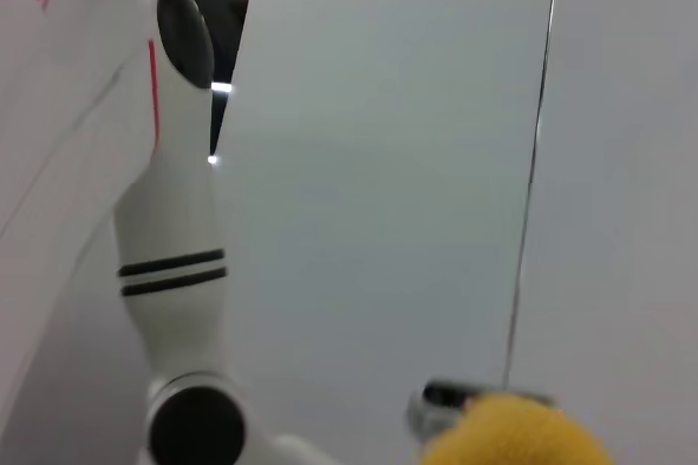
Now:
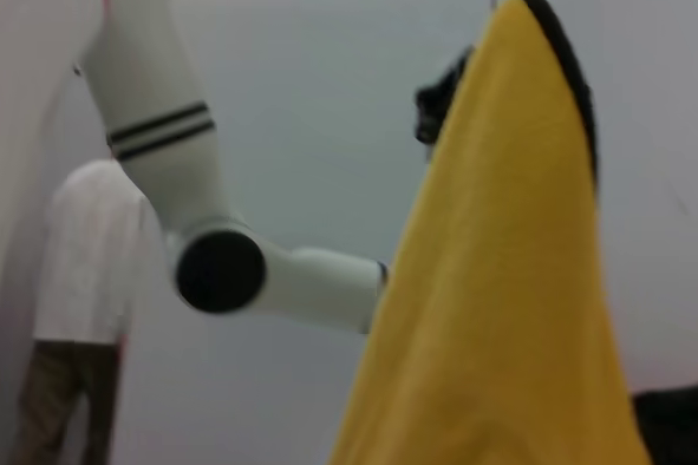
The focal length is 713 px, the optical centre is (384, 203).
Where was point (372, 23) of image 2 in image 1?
[416, 170]
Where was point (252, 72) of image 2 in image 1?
[294, 209]
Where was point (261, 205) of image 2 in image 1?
[289, 344]
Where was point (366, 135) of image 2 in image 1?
[402, 279]
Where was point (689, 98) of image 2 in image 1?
out of view
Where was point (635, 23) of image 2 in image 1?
[681, 188]
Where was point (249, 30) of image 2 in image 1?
[296, 169]
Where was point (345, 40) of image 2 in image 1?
[388, 185]
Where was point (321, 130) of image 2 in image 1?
[357, 271]
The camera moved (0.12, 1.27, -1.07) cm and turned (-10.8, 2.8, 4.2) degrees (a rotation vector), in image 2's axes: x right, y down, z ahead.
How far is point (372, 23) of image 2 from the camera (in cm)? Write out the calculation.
Same point in image 1: (416, 170)
Lens distortion: small
Corrected for the turn = (416, 170) rotated by (10.8, -2.8, -4.2) degrees = (374, 32)
Shift in y = 32 − 23 = 9 px, too small to triangulate
Estimated depth ≈ 83.4 cm
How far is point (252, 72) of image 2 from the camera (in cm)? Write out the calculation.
Same point in image 1: (294, 209)
Lens distortion: small
Corrected for the turn = (294, 209) rotated by (10.8, -2.8, -4.2) degrees = (252, 81)
Shift in y = 81 − 72 = 9 px, too small to triangulate
Estimated depth ≈ 83.8 cm
